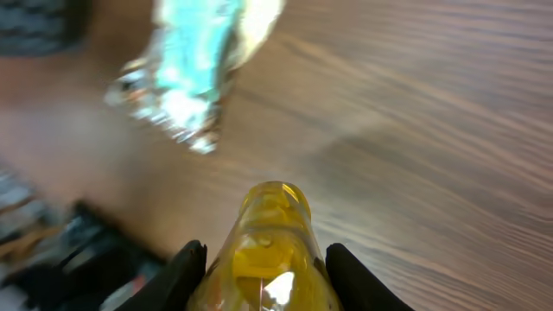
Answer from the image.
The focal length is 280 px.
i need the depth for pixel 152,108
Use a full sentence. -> The range from the camera to pixel 152,108 is 351 mm.
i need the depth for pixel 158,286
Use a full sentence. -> The range from the camera to pixel 158,286 is 64 mm.
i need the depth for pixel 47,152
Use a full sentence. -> The range from the camera to pixel 47,152 is 520 mm.
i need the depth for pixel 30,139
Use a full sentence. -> The range from the camera to pixel 30,139 is 534 mm.
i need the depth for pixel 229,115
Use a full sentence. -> The range from the camera to pixel 229,115 is 353 mm.
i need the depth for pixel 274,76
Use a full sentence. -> The range from the camera to pixel 274,76 is 321 mm.
